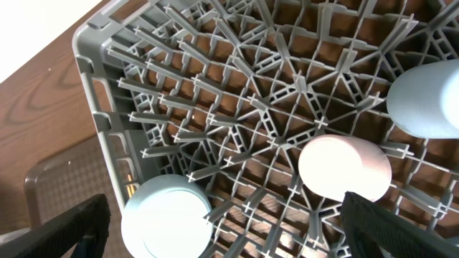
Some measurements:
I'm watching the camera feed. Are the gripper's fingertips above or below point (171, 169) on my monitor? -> Below
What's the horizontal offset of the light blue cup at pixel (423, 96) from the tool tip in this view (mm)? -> 166 mm right
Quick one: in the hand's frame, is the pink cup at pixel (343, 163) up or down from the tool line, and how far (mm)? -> 44 mm down
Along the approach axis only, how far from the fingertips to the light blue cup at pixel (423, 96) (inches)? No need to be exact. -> 5 in
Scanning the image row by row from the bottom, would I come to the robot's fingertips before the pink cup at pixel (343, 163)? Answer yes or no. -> Yes
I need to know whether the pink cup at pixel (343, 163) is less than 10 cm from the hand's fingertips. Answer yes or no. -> No
